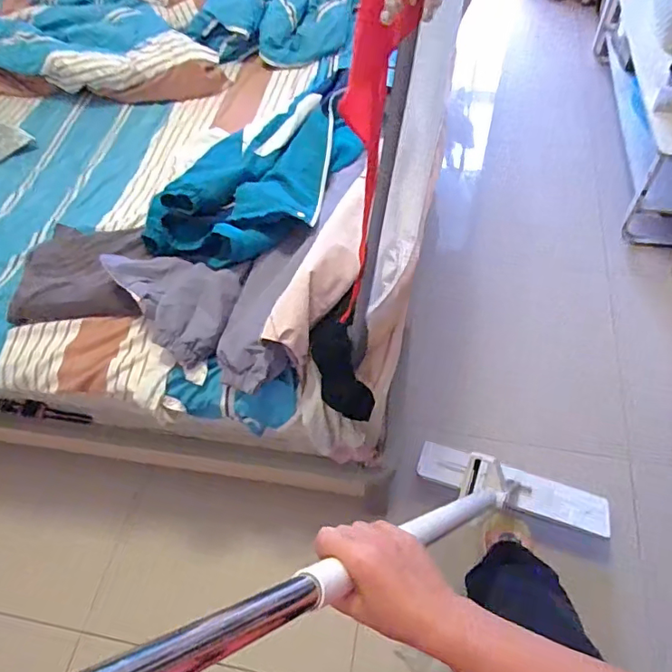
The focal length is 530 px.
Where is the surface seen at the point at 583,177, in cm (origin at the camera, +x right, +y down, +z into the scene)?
(96.6, -62.1, 205.6)

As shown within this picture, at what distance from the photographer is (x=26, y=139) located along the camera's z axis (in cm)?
129.8

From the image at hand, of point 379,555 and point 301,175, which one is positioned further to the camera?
point 301,175

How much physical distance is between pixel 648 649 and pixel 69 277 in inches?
62.01

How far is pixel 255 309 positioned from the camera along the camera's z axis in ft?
2.880

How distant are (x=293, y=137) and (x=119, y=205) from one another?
434 mm

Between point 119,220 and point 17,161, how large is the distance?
0.381m

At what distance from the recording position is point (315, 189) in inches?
39.68

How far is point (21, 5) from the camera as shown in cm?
148.4

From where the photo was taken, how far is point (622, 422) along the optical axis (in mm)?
1441

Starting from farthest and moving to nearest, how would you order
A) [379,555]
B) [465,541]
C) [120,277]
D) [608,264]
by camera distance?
1. [608,264]
2. [465,541]
3. [120,277]
4. [379,555]

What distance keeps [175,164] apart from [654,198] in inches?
53.25

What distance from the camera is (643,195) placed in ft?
5.084

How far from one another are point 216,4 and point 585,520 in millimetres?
1549

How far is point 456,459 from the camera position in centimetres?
124.1

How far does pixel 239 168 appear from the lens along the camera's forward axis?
1.014 metres

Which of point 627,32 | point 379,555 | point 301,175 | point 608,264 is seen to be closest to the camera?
point 379,555

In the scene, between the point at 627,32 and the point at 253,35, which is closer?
the point at 253,35

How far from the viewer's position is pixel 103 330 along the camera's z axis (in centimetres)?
98.3

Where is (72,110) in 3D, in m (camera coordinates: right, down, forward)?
(-0.696, -0.595, 1.384)

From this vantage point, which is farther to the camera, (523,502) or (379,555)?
(523,502)

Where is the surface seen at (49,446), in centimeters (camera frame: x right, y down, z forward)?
(-66.1, 25.3, 120.9)

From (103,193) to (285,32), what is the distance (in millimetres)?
656
